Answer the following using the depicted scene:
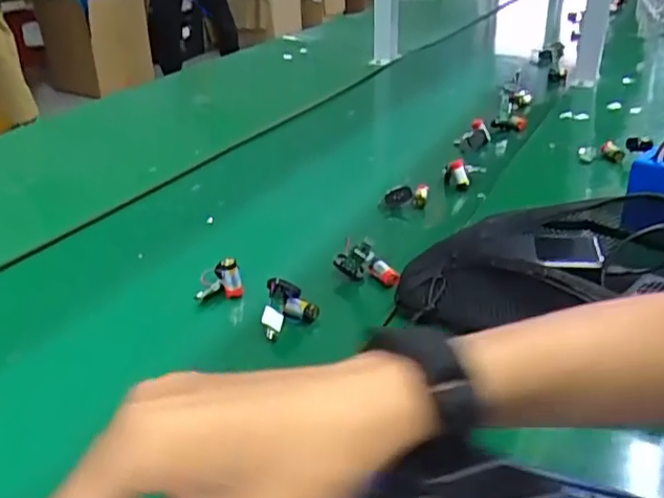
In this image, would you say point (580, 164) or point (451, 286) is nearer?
point (451, 286)

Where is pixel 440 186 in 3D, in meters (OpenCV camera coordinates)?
(0.145, -0.083, 0.845)

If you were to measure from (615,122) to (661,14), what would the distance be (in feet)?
3.30

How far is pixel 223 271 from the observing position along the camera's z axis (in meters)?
0.60

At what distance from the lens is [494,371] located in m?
0.24

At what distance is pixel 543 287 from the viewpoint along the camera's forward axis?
1.601 ft

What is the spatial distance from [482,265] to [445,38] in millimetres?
1388

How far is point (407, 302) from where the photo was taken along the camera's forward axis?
0.55 m

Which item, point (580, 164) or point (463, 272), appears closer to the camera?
point (463, 272)

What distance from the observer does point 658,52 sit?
1584mm

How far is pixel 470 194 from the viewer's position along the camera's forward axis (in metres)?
0.82

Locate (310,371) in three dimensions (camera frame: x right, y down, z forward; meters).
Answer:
(-0.008, 0.048, 0.246)

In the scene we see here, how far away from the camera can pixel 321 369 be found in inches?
9.71

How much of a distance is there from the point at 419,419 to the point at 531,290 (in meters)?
0.30

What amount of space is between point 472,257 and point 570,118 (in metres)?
0.61

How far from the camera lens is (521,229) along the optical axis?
1.868 ft

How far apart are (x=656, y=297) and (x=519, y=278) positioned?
0.618 ft

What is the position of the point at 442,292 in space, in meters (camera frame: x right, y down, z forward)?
(0.094, 0.037, 0.537)

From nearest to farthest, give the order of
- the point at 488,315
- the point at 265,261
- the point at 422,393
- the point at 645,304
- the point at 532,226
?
the point at 422,393 → the point at 645,304 → the point at 488,315 → the point at 532,226 → the point at 265,261

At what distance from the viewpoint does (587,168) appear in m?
0.87

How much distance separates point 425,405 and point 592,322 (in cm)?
11.3

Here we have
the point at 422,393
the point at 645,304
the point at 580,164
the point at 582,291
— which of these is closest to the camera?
the point at 422,393

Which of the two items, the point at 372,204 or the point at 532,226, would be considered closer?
the point at 532,226
